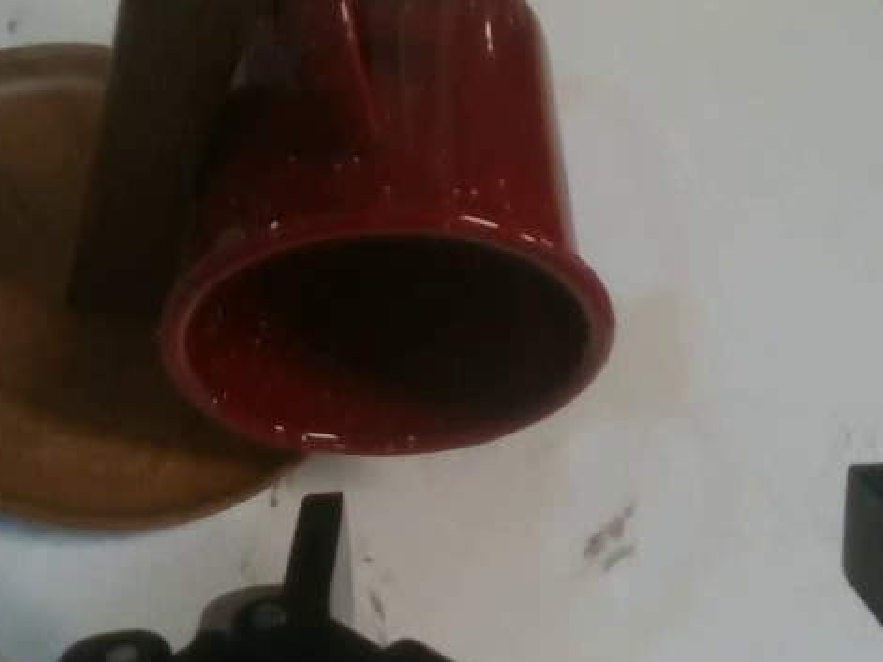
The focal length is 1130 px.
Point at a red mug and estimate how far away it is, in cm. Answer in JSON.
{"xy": [387, 291], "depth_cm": 30.4}
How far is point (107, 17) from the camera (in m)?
0.367
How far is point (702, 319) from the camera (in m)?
0.393
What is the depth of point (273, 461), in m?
0.304
